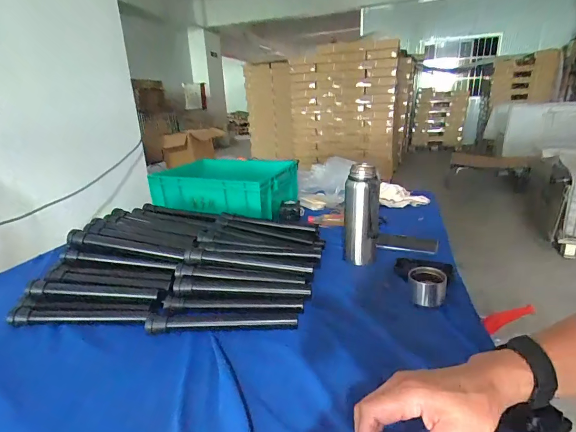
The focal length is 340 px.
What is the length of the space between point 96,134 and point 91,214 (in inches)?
11.30

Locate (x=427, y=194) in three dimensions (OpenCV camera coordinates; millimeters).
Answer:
(510, -79, 1252)

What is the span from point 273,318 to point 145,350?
20.6cm

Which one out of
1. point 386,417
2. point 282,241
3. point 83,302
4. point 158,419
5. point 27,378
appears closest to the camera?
point 386,417

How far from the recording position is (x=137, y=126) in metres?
1.371

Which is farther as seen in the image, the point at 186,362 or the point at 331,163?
the point at 331,163

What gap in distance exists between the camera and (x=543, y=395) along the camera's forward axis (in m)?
0.319

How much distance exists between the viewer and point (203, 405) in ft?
1.403

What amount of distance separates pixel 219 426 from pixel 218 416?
0.045 ft

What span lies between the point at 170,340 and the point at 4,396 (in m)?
0.218

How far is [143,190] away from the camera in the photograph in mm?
1379

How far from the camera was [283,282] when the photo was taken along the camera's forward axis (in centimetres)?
63.7

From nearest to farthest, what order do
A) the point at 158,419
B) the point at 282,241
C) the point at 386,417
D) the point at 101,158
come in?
the point at 386,417 → the point at 158,419 → the point at 282,241 → the point at 101,158

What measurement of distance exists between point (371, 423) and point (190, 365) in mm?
297

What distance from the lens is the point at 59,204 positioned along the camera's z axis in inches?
45.50

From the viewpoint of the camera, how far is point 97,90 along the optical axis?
1.180 metres

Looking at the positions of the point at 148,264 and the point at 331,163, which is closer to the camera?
the point at 148,264

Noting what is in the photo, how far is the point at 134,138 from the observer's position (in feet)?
4.434

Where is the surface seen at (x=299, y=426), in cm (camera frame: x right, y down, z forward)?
(1.4, 24.8, 40.4)

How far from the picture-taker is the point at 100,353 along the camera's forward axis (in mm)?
535

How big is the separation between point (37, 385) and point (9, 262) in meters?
0.721

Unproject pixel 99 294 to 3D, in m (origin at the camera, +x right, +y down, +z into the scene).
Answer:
(-0.345, 0.144, 0.630)

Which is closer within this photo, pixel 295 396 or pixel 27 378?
pixel 295 396
